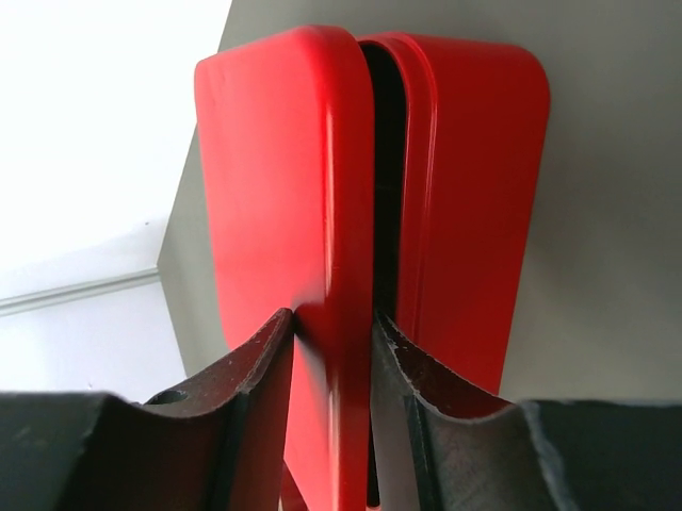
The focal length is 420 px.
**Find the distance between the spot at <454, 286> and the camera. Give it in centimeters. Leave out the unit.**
14.3

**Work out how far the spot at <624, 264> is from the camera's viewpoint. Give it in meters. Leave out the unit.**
0.129

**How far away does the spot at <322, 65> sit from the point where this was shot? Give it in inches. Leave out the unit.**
4.0

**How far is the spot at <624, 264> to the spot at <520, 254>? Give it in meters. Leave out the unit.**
0.034

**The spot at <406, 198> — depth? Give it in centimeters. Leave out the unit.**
12.5

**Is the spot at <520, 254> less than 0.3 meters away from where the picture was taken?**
Yes.

